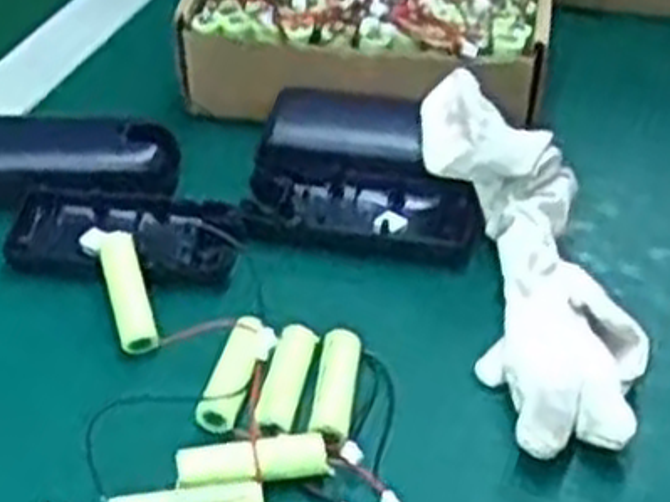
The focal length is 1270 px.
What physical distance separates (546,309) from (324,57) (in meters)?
0.159

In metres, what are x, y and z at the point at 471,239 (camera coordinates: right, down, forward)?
(0.055, -0.005, 0.525)

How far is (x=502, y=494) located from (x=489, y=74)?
19.4cm

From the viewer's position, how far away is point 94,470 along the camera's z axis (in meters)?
0.422

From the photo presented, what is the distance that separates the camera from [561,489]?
1.464 feet

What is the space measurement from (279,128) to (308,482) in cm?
19.2

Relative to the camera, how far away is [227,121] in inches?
23.62

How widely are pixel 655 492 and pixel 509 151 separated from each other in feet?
0.467

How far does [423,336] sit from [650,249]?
0.114 metres

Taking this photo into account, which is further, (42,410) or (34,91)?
(34,91)

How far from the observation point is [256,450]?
1.420ft

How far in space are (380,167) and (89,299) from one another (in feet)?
0.459

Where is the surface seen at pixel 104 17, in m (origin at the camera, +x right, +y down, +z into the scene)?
(-0.109, -0.111, 0.595)

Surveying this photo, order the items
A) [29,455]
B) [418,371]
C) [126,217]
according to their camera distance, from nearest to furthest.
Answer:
[29,455] → [418,371] → [126,217]

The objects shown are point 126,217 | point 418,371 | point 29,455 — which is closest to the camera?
point 29,455

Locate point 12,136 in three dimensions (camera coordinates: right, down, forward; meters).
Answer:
(-0.146, -0.052, 0.565)

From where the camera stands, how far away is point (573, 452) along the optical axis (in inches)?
17.69

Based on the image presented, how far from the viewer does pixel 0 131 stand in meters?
0.568

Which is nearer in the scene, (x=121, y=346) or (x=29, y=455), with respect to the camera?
(x=29, y=455)

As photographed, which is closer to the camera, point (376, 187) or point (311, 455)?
point (311, 455)

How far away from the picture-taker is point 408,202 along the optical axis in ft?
1.827

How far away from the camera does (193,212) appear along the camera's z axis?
54.3 cm

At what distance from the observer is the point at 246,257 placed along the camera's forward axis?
51.1 cm
